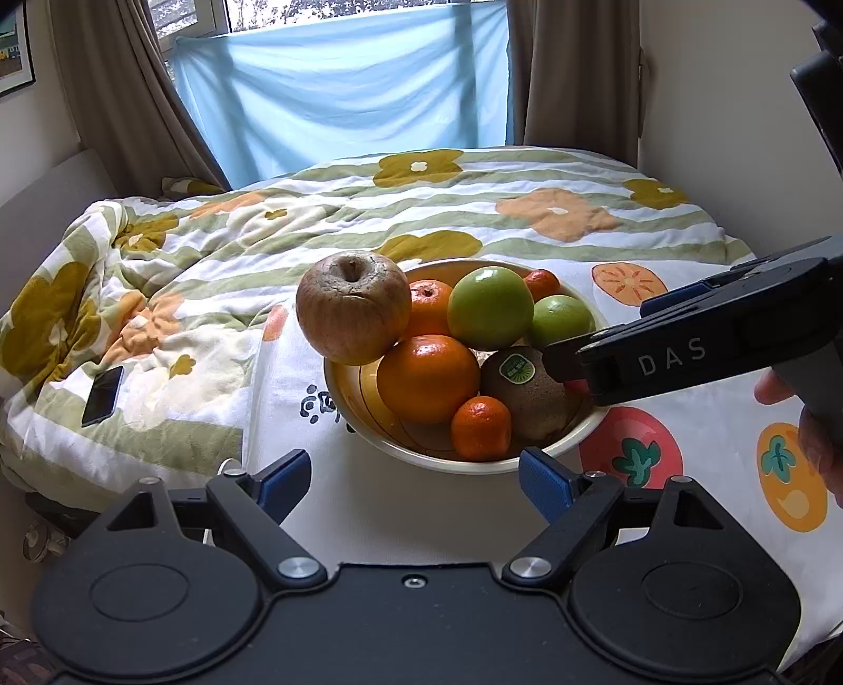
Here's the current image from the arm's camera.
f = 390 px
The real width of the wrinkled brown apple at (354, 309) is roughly 3 inches.
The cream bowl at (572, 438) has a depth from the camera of 8 inches.
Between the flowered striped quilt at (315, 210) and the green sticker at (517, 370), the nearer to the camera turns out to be the green sticker.
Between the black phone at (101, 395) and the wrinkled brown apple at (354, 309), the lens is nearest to the wrinkled brown apple.
